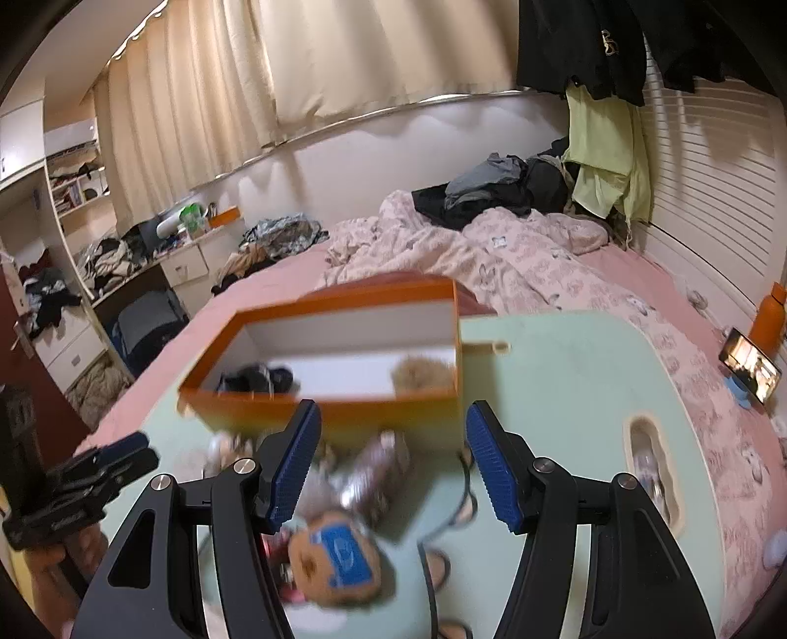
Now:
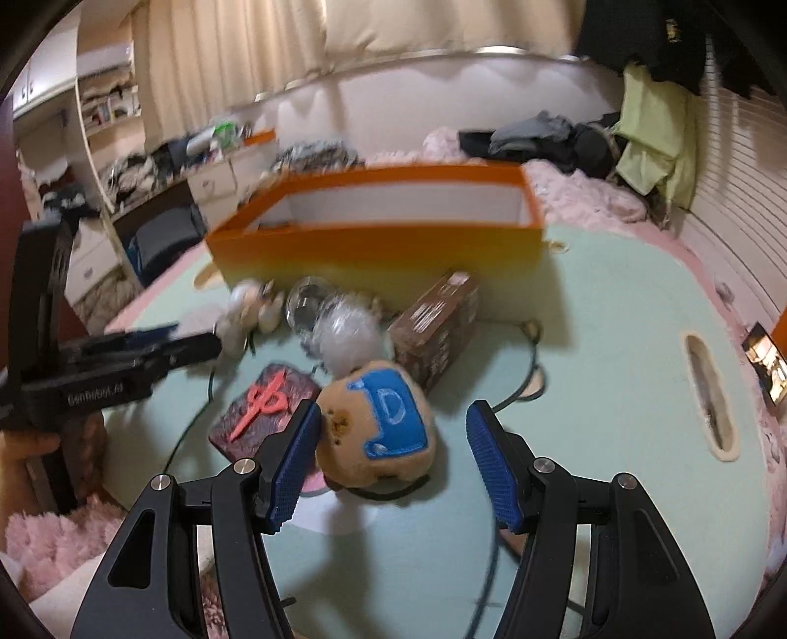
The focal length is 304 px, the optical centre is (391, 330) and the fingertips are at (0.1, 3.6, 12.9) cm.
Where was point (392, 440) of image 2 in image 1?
[347, 578]
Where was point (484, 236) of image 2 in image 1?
[409, 405]
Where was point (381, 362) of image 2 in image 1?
[332, 517]
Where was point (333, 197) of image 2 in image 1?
[287, 325]
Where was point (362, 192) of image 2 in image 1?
[314, 321]
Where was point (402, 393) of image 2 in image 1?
[347, 544]
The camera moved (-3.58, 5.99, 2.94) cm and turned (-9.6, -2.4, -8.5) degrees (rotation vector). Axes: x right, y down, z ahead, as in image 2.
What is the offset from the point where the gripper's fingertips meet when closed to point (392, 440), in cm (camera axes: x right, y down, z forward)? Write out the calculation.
Same point in image 1: (347, 578)
Lens distortion: too large to triangulate
Depth: about 10.5 cm
Right of the camera: about 0.0 cm
Down from the camera: about 4.0 cm
Offset = (right, down, depth) - fingertips = (0.0, 4.0, 10.5) - (0.1, 3.6, 12.9) = (-0.1, 0.4, -2.4) cm
If I closed now, would that point be between the fingertips? yes
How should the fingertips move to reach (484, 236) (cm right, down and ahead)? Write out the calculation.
Same point in image 1: (409, 405)
Lens distortion: small
With the camera's turn undone = (409, 405) rotated by (9.6, 2.4, 8.5) degrees = (414, 356)
Shift in y = 356 - 236 = 120 px
Pixels from centre = 356 - 330 = 26 px
Depth = (focal length * move down - pixels from centre * move ahead) / shift = (304 * 5.99 - 26 * 2.94) / 120 = (1820.96 - 76.44) / 120 = 1744.52 / 120 = 14.5 cm
Right of the camera: about 4.8 cm
Down from the camera: about -4.8 cm
Offset = (right, down, depth) - fingertips = (4.8, -4.8, 14.5) - (0.1, 3.6, 12.9) = (4.7, -8.4, 1.6) cm
If I closed now, would that point be between the fingertips? no
